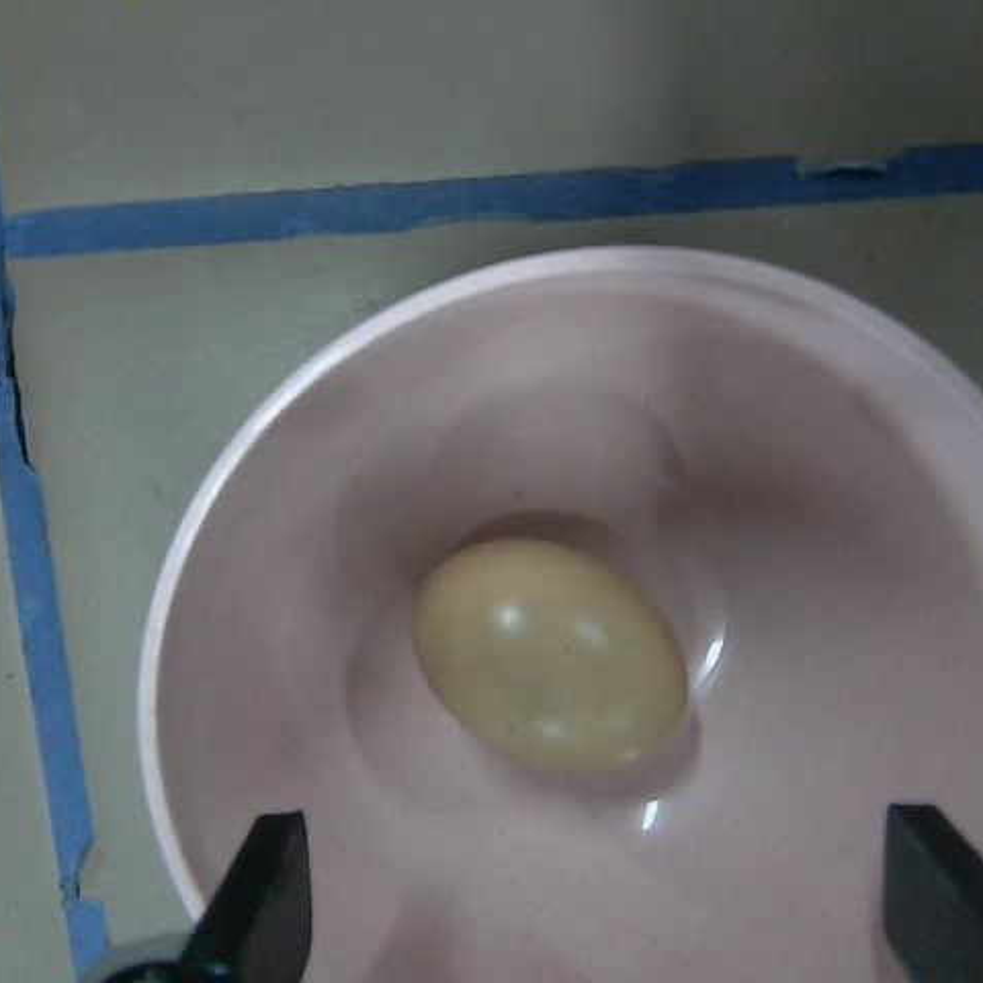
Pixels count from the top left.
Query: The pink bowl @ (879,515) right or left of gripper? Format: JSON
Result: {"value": "right"}
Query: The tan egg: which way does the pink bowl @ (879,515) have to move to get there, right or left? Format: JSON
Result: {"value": "left"}
